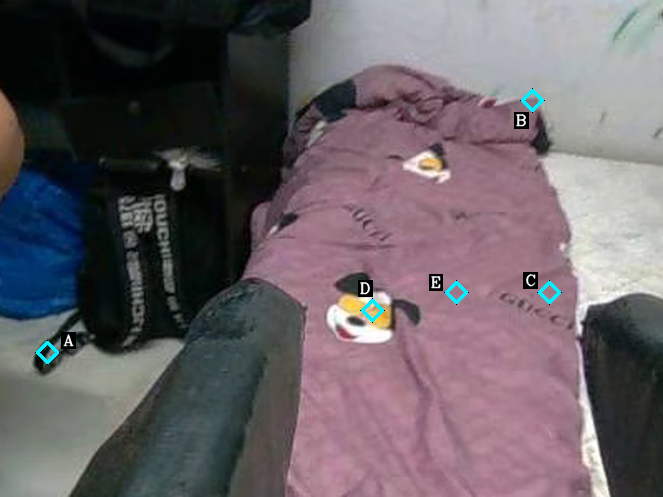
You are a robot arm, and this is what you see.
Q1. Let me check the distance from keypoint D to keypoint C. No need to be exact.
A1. ~247 millimetres

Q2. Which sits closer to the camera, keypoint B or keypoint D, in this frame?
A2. keypoint D

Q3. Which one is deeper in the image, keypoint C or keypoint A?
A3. keypoint A

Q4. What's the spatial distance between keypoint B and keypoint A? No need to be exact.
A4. ~1056 millimetres

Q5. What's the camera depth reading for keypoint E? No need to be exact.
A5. ~861 millimetres

